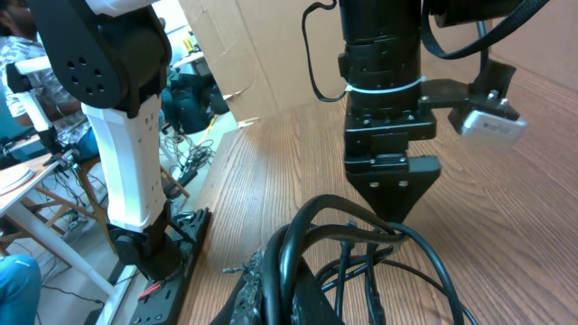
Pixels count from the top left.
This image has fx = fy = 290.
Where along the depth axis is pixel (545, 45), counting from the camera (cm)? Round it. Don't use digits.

Fifty-nine centimetres

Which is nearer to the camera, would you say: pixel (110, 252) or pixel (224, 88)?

Pixel (224, 88)

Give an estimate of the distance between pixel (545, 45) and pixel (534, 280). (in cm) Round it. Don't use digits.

Fifty-two centimetres

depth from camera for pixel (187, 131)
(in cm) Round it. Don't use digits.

Three hundred fifty-seven centimetres

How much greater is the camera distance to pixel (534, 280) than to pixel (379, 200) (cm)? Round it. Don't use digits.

Eight centimetres

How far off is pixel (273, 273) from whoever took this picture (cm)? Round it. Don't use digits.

Eight centimetres

